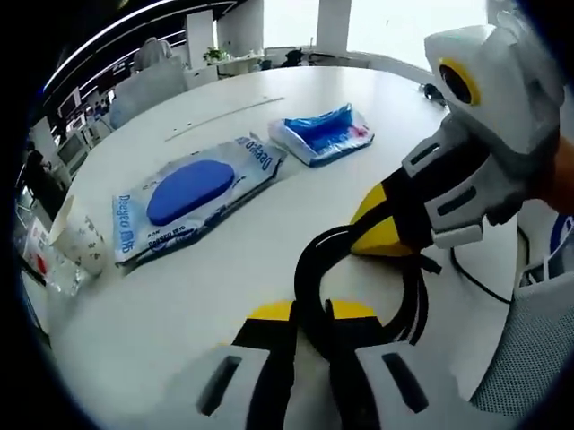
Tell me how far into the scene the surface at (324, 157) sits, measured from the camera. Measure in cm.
I'd estimate 21.5 centimetres.
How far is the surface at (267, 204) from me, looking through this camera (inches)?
Roughly 7.1 inches.
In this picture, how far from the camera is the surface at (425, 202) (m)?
That's 0.100 metres.
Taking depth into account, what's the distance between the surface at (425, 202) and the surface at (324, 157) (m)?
roughly 0.141 metres
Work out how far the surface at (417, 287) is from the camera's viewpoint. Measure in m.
I'd estimate 0.129 metres.
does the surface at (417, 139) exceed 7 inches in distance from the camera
yep
